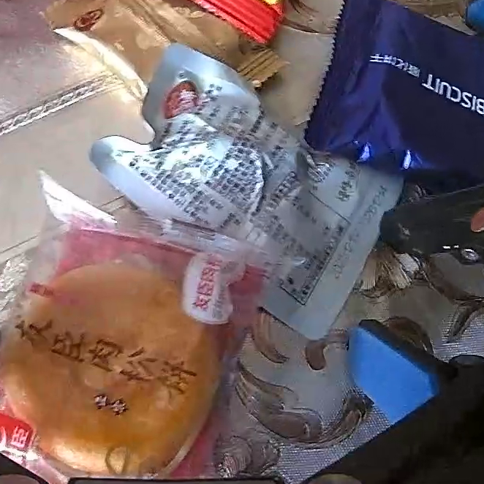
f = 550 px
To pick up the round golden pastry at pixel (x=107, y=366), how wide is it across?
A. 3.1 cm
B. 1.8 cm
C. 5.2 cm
C
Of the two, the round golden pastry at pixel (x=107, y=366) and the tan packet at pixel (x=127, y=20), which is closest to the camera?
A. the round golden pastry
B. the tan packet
A
